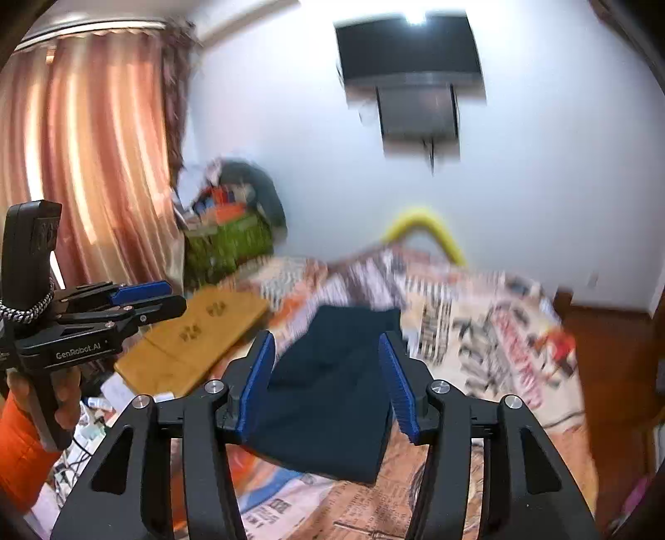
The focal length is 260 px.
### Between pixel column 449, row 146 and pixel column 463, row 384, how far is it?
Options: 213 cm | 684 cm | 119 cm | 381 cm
119 cm

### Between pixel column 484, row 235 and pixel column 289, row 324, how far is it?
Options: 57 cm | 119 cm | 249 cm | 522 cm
119 cm

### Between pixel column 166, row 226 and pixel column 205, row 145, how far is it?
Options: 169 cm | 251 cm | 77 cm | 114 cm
77 cm

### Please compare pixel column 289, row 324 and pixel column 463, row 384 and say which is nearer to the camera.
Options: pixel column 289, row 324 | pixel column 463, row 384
pixel column 463, row 384

